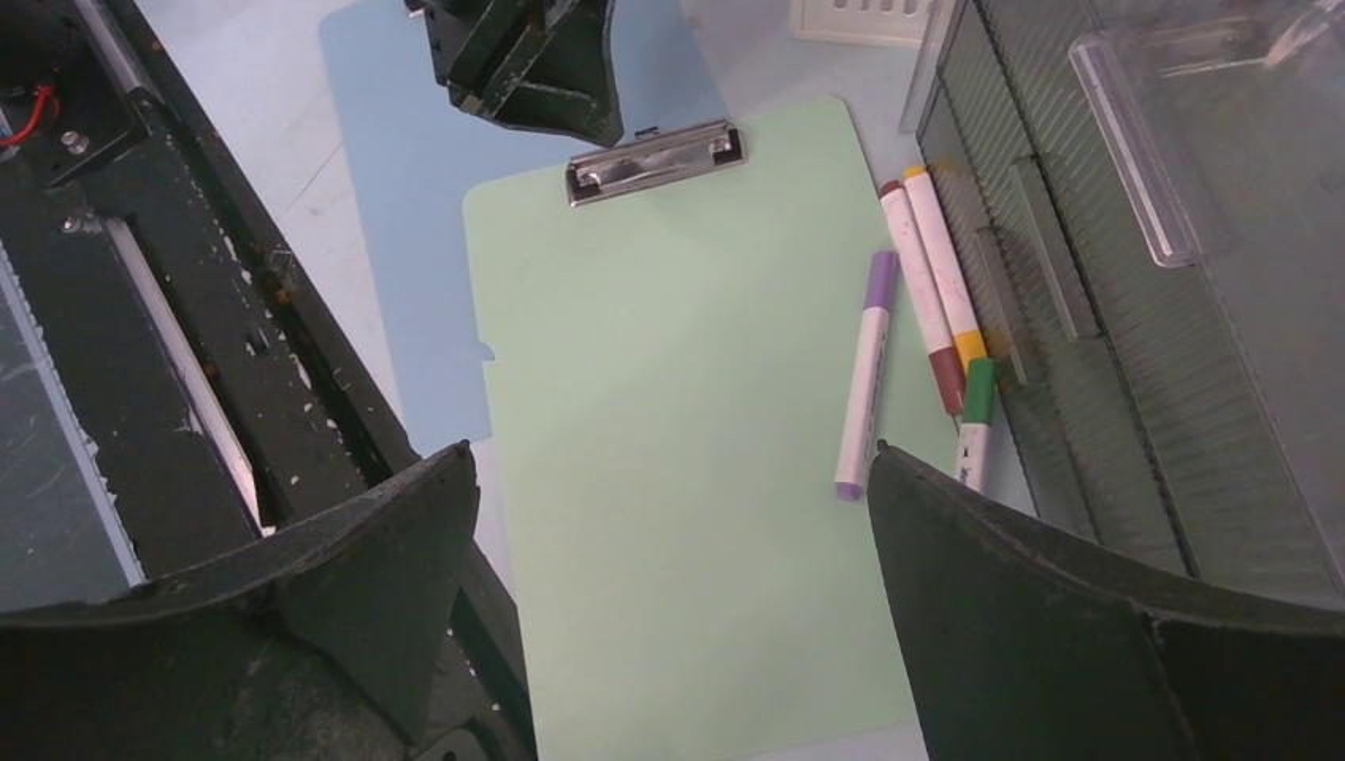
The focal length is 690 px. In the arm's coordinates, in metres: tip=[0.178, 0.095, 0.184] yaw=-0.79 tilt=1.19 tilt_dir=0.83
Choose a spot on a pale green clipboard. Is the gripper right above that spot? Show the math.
Pale green clipboard: pixel (682, 476)
Going straight down, the gripper lands at: (725, 527)
Offset right in the picture ≈ -0.020 m
Offset up in the picture ≈ 0.024 m
Picture right, in the arm's axes = (cos(yaw), sin(yaw)) = (cos(-0.79), sin(-0.79)) = (0.704, -0.710)
Picture up, in the arm's axes = (-sin(yaw), cos(yaw)) = (0.710, 0.704)
Move = offset right × picture right + offset up × picture up = -0.020 × (0.704, -0.710) + 0.024 × (0.710, 0.704) = (0.003, 0.031) m
New position = tip + move = (0.178, 0.095) + (0.003, 0.031) = (0.181, 0.126) m
Length of the move = √(0.003² + 0.031²) = 0.031 m
Lined up (within 0.02 m)? 0.031 ≥ 0.02, so no
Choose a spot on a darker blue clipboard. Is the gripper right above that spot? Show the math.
Darker blue clipboard: pixel (398, 238)
Going straight down, the gripper lands at: (725, 527)
Offset right in the picture ≈ -0.181 m
Offset up in the picture ≈ 0.163 m
Picture right, in the arm's axes = (cos(yaw), sin(yaw)) = (cos(-0.79), sin(-0.79)) = (0.704, -0.710)
Picture up, in the arm's axes = (-sin(yaw), cos(yaw)) = (0.710, 0.704)
Move = offset right × picture right + offset up × picture up = -0.181 × (0.704, -0.710) + 0.163 × (0.710, 0.704) = (-0.012, 0.243) m
New position = tip + move = (0.178, 0.095) + (-0.012, 0.243) = (0.166, 0.338) m
Length of the move = √((-0.012)² + 0.243²) = 0.243 m
Lined up (within 0.02 m)? 0.243 ≥ 0.02, so no
